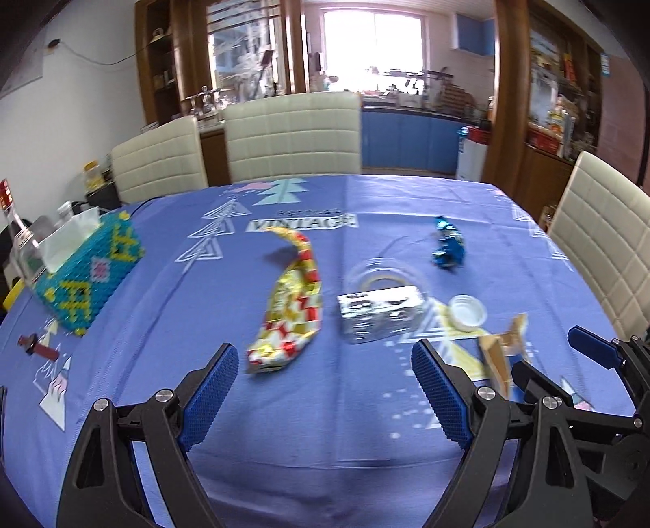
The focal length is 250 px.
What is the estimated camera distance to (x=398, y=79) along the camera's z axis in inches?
92.31

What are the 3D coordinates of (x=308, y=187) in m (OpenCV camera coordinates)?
(-0.033, -0.179, 0.480)

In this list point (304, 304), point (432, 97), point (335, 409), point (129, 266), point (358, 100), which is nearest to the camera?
point (335, 409)

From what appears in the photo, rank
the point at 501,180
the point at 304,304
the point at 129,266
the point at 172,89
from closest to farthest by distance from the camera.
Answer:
the point at 304,304
the point at 129,266
the point at 172,89
the point at 501,180

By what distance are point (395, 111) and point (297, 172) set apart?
245.7 cm

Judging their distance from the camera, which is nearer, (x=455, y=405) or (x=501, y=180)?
(x=455, y=405)

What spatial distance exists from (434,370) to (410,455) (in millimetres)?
103

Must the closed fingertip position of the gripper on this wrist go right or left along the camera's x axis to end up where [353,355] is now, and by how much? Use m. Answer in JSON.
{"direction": "right", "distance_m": 0.024}

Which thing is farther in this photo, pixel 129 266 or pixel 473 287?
pixel 129 266

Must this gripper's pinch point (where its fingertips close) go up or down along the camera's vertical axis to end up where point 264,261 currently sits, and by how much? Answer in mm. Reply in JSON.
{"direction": "up", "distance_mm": 53}

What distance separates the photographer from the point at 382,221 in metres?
0.36

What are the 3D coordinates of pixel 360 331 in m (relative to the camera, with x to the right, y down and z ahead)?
(0.030, 0.047, 0.207)

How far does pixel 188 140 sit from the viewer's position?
1.951 ft

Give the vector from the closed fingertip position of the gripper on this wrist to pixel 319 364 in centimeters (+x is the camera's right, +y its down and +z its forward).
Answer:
(-0.5, 3.9, 7.0)

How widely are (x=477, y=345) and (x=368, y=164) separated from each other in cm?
298.6

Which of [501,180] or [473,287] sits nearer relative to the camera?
[473,287]

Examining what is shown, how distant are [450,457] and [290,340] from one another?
15.7 centimetres

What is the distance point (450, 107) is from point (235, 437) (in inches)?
146.21

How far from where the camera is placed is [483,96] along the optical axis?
2.20 meters

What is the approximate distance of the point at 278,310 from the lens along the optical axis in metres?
0.22

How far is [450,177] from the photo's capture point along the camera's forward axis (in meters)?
2.61

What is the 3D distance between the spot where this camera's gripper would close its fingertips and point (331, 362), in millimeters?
80

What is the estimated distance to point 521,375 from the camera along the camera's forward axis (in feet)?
0.36

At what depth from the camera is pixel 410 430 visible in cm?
15.1

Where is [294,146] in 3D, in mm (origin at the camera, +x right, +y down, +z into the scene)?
(-87, -366, 638)

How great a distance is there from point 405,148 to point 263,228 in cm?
286.5

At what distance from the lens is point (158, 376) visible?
188 millimetres
